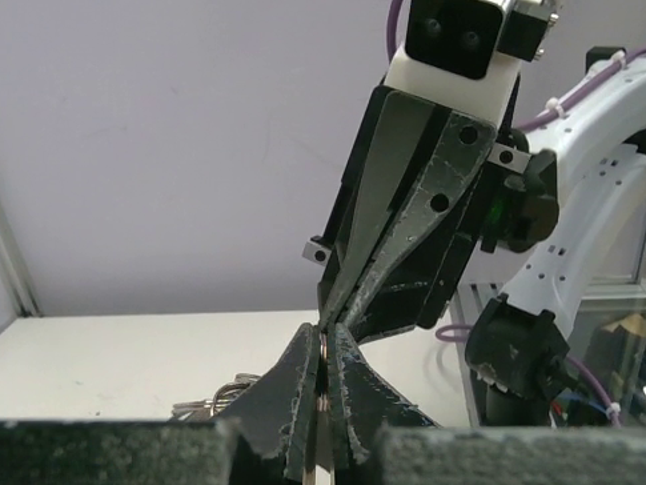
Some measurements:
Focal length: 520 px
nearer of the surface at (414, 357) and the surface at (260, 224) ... the surface at (414, 357)
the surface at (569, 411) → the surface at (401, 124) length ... 469 mm
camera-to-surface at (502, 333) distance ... 473 mm
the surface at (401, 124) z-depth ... 234 mm
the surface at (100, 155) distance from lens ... 783 mm
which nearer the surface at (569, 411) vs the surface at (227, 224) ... the surface at (569, 411)
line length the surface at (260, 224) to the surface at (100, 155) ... 257 mm
